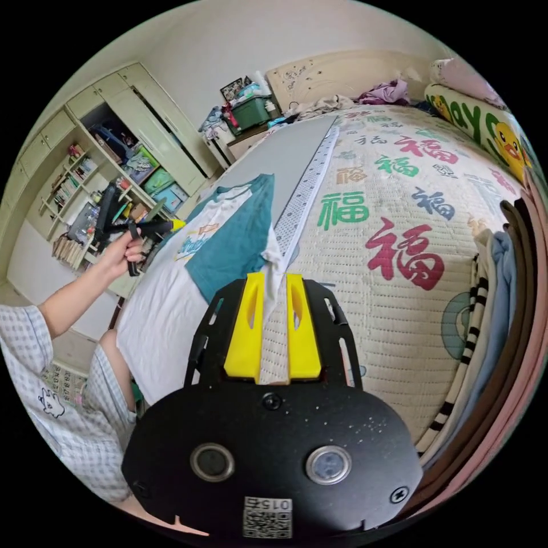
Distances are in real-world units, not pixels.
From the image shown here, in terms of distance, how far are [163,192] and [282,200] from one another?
2475 mm

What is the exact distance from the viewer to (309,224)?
0.296m

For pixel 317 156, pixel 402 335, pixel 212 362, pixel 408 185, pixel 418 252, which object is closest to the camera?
pixel 212 362

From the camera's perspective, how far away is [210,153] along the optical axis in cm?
214.6

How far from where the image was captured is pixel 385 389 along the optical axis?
0.129m

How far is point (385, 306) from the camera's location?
0.173 m

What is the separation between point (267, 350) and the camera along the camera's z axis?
21.6cm

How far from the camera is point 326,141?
483mm

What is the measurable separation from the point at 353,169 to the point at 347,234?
0.235m

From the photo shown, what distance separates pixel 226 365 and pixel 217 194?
644 mm

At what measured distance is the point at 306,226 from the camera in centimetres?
29.6

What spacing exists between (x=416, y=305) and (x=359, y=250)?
0.115 m

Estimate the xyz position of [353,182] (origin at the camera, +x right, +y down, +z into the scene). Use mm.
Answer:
(177, -214, 303)

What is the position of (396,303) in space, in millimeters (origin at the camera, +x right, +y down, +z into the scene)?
(151, 31, 167)

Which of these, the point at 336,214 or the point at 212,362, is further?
the point at 336,214

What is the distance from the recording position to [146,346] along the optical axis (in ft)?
0.996

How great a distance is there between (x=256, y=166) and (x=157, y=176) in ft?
7.083

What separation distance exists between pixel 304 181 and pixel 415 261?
12.60 inches

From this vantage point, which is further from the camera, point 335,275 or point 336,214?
point 336,214

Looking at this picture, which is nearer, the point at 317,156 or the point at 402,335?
the point at 402,335

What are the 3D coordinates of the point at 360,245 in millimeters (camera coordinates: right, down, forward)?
(131, -50, 227)

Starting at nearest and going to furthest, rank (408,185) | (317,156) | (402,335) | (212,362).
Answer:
(212,362) → (402,335) → (408,185) → (317,156)

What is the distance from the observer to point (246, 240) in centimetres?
32.0
